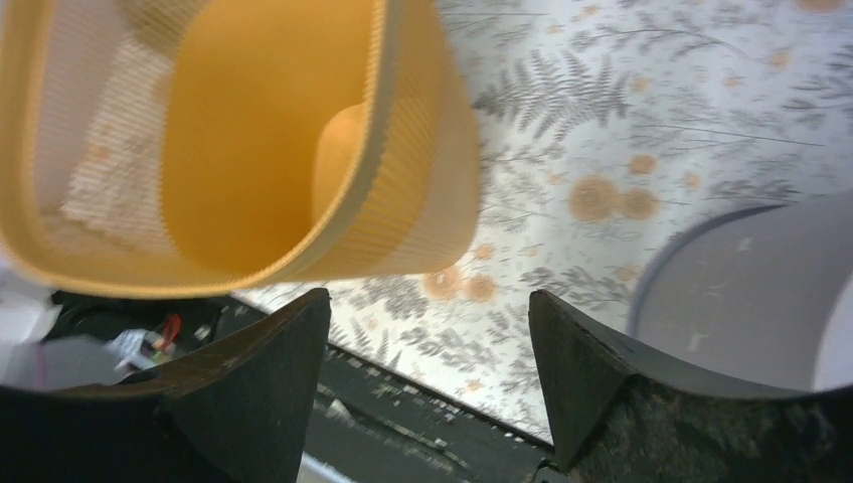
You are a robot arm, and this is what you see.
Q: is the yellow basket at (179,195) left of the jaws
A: yes
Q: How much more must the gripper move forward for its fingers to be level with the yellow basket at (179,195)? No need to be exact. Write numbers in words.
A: one hundred seventy millimetres
